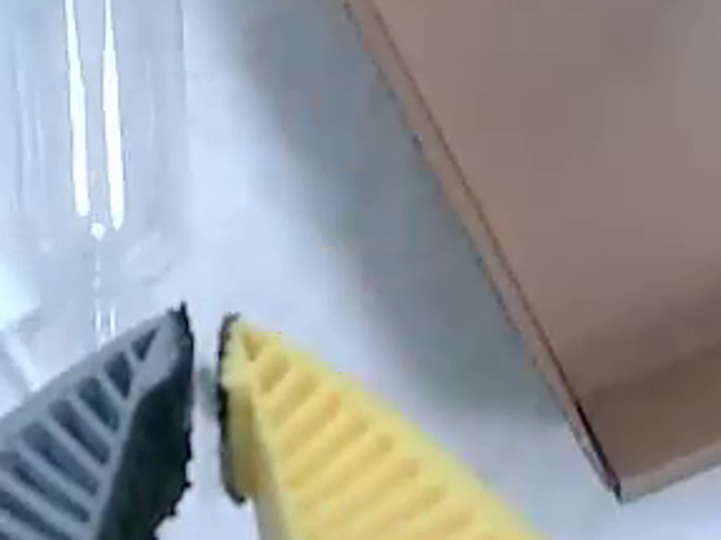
Operator: Find out if pixel 599,254 is farther than 20 inches from the camera
Write 1 for yes and 0 for no.
Robot: 0
Operator: Along the viewing direction, how far away is the bottles near 81,71? Use inches. Answer in a sentence.
Robot: The range from the camera to the bottles near 81,71 is 11.1 inches.
Operator: Tell me the distance between the camera and pixel 644,192. Use inches. Answer in a sentence.
Robot: The depth of pixel 644,192 is 10.9 inches.
